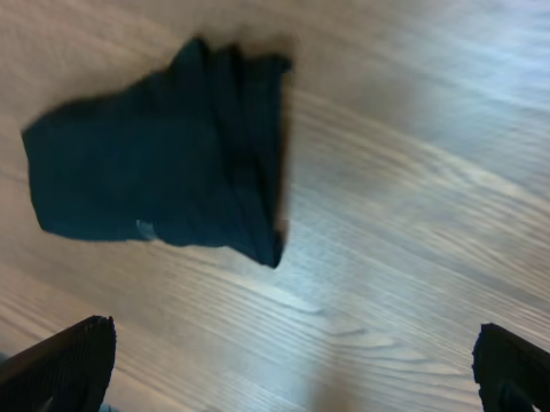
need distance the surface at column 102, row 212 to the surface at column 320, row 226
In cm, please. No need to be exact. Number only.
Answer: 16
Work out whether the surface at column 108, row 306 or the surface at column 102, row 212 is the more distant one.
Answer: surface at column 108, row 306
Depth check: is the surface at column 64, row 259 in front of the surface at column 472, row 270 from the camera's point of view?
Answer: no
From the camera, how far is the surface at column 329, row 264 (cm)? No need to be exact. Number only.
Answer: 30
